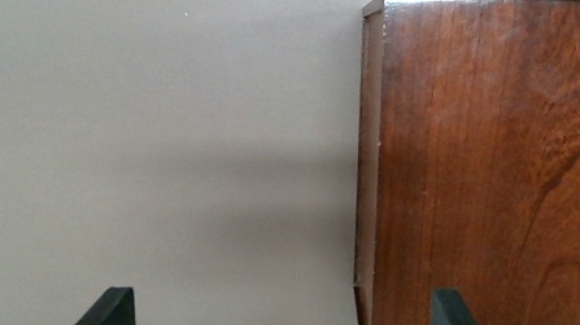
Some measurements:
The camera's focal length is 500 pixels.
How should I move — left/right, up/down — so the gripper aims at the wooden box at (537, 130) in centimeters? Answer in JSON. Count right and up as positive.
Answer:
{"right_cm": 17.8, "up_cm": 2.8}
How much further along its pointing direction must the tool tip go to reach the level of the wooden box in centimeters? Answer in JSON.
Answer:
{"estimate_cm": 21.9}
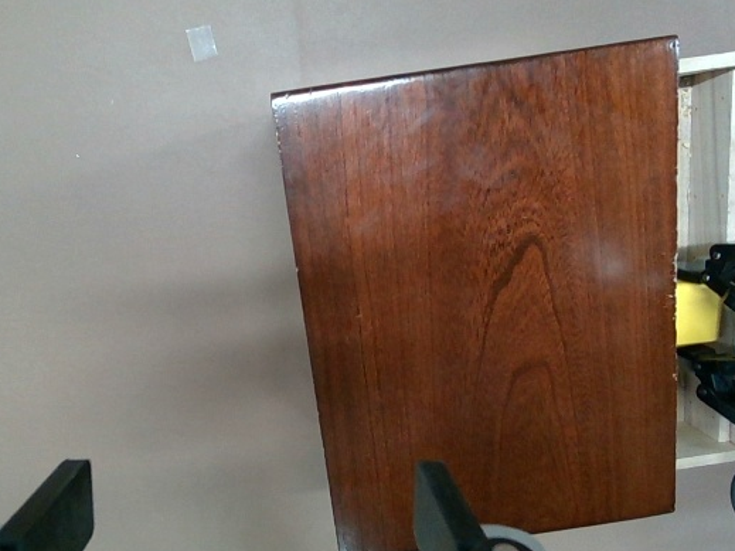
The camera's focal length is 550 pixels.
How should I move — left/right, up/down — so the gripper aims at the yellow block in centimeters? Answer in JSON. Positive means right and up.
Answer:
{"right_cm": 33.5, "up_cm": 0.9}
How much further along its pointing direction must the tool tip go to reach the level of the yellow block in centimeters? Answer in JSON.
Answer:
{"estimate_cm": 27.0}
